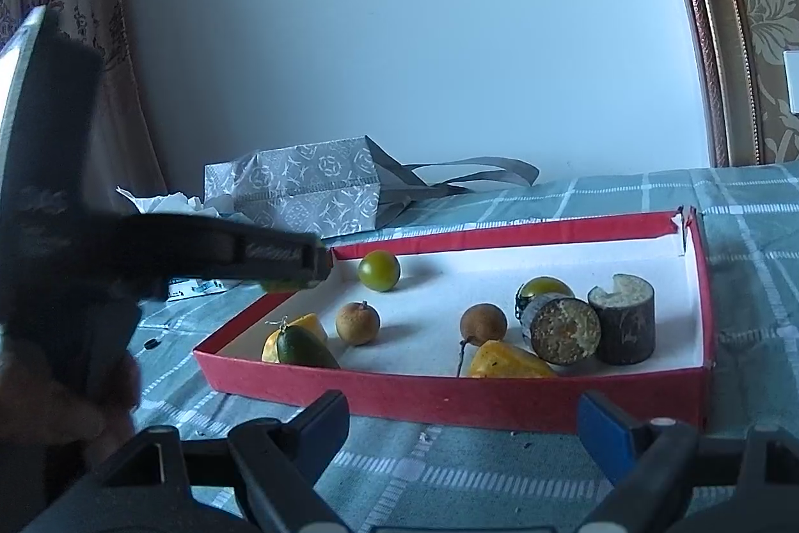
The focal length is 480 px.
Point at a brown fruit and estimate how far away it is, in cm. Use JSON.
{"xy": [357, 323], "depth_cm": 30.9}
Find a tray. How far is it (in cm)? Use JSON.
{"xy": [403, 378], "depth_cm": 21.4}
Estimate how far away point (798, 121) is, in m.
0.524
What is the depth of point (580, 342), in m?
0.228
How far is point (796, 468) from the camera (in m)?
0.067
